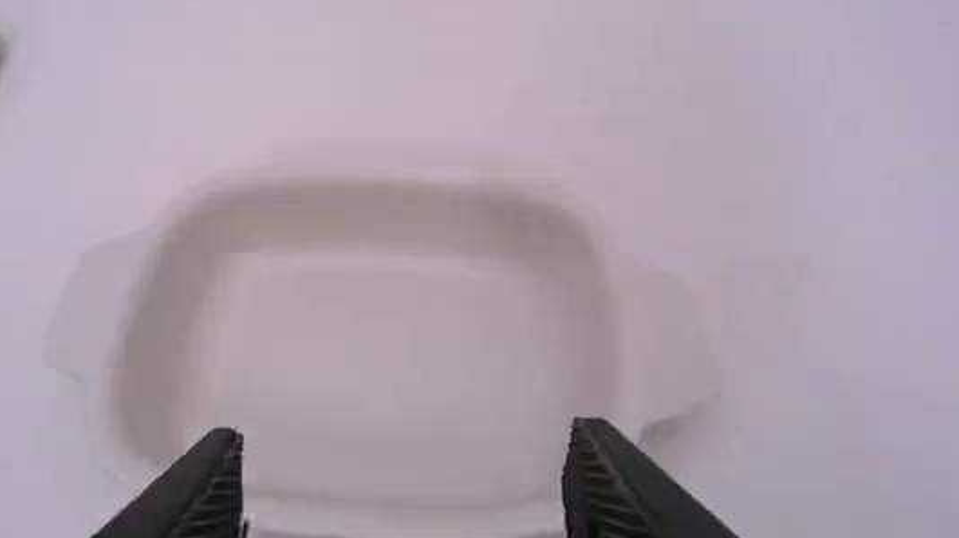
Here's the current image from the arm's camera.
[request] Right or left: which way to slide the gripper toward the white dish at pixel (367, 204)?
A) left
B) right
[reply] A
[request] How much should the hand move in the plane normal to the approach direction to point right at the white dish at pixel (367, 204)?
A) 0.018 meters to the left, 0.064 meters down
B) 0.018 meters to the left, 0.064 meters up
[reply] A
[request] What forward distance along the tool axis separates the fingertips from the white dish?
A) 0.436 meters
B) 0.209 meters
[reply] B
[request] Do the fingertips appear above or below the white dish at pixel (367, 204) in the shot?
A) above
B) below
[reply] B
